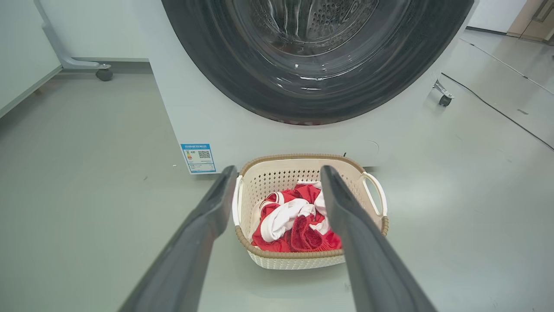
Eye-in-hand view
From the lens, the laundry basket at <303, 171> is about 21 inches away.
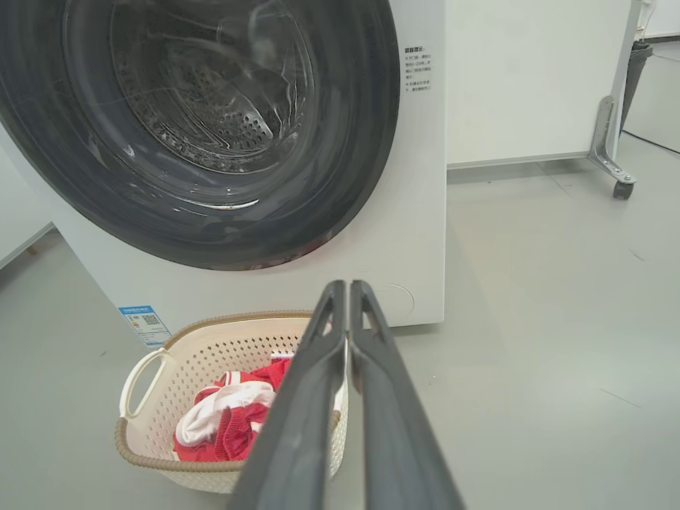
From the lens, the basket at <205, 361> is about 23 inches away.
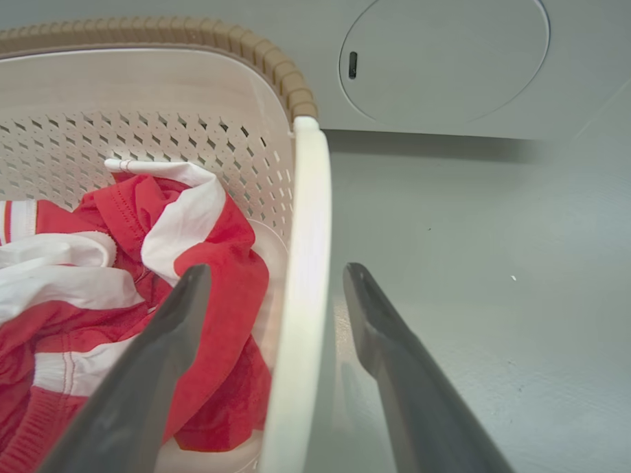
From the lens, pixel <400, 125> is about 11 inches away.
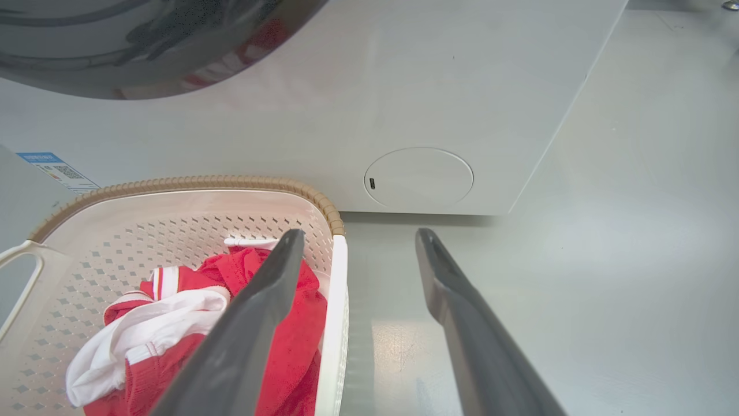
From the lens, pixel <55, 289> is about 10 inches away.
